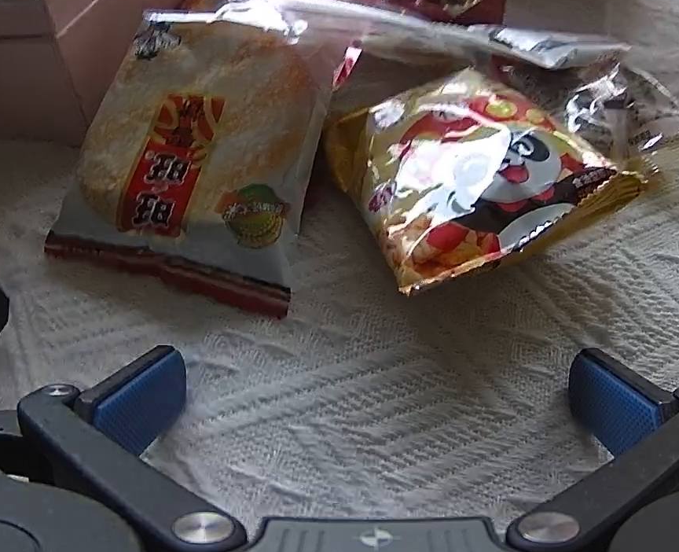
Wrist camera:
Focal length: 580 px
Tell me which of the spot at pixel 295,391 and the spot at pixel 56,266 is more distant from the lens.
the spot at pixel 56,266
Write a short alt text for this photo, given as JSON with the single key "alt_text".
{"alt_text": "An open robot gripper with blue pads in front of packaged snacks, one showing a cartoon panda"}
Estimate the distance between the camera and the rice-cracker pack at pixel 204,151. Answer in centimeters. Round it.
16 centimetres
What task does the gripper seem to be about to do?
Picking up a snack packet
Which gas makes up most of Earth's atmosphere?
Nitrogen
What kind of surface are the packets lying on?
A white textured cloth
